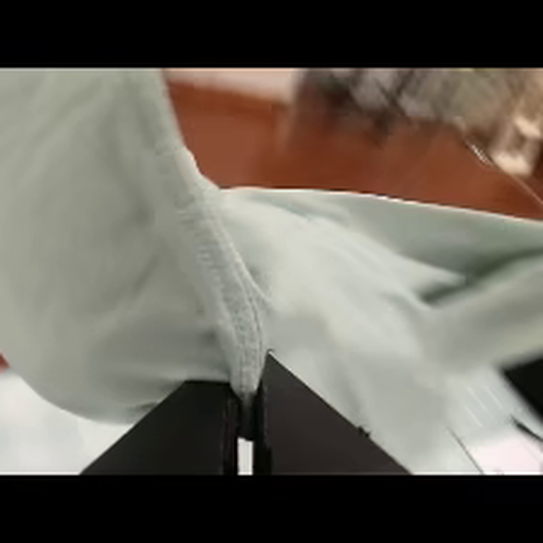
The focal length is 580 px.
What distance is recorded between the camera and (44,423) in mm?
664

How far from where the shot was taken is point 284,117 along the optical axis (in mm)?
1469

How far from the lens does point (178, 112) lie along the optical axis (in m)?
1.237

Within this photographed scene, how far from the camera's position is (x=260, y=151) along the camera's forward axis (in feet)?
4.234

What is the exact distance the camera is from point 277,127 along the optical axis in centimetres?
141.5

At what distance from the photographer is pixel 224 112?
133.7 cm

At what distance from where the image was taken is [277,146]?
4.412 ft

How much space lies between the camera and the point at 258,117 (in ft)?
4.598

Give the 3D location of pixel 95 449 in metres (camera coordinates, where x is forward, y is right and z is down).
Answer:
(0.672, -0.181, 0.195)

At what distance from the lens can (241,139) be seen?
4.224 feet
